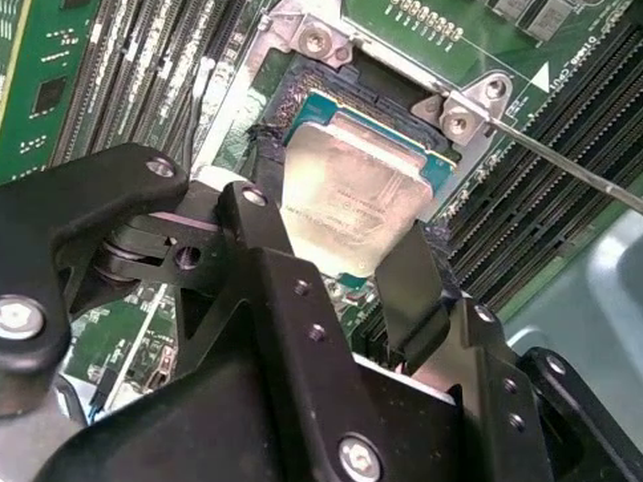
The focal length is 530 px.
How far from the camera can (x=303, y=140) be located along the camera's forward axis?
13.8 centimetres

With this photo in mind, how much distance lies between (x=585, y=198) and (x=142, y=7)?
5.58 inches

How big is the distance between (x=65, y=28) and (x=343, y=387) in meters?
0.111

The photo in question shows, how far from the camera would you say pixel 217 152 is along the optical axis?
16.1 centimetres

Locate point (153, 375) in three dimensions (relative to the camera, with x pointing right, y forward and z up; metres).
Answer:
(-0.067, 0.207, -0.053)

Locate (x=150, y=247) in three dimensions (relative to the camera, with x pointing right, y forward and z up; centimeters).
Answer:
(-3.3, 10.0, -0.1)

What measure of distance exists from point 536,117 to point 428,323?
72 mm

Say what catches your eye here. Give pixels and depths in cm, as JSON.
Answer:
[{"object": "cpu", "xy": [356, 186], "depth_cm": 14.5}, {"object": "lever", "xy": [582, 171], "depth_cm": 11.2}]

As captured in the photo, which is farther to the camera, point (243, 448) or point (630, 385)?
point (630, 385)

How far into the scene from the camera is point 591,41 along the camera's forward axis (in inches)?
5.63

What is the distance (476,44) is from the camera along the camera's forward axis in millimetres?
143

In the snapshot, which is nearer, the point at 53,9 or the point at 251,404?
the point at 251,404

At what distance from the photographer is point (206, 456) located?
0.060 metres

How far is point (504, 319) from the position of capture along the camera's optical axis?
0.198 m

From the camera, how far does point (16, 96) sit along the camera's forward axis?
0.403ft

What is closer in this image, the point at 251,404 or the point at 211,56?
the point at 251,404

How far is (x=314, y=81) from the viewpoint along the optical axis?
0.147 metres
